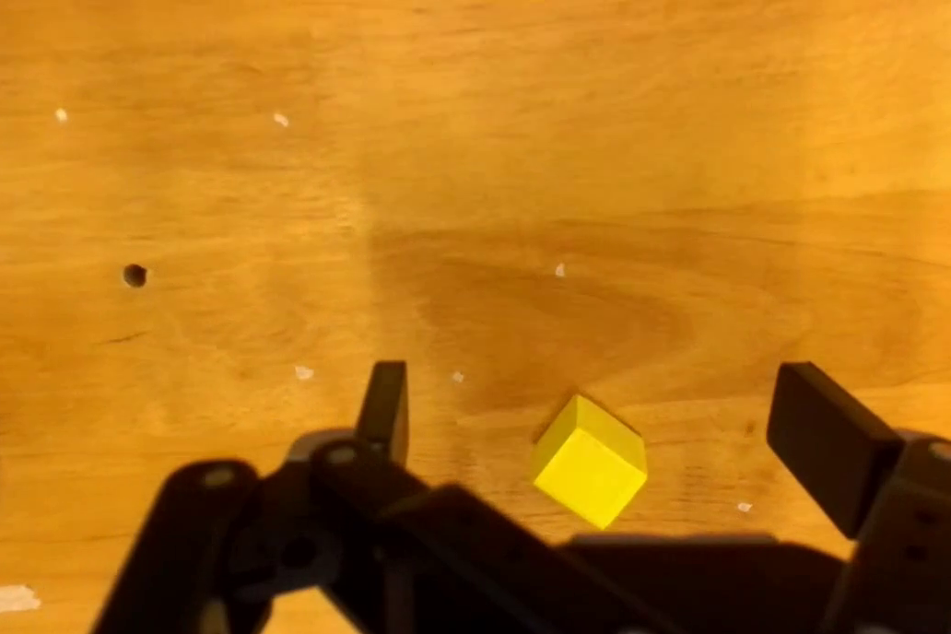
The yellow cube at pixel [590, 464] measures 0.041 m across.
